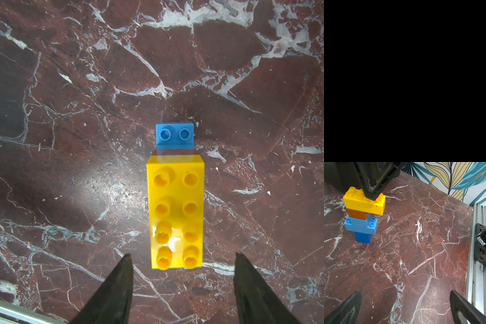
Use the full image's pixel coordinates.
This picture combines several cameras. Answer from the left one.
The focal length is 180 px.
Query: how much distance between gripper fingers and the yellow bar near 177,213
Measure in millimeters. Answer in a sentence.
Result: The yellow bar near 177,213 is located 24 mm from the end effector's fingertips.
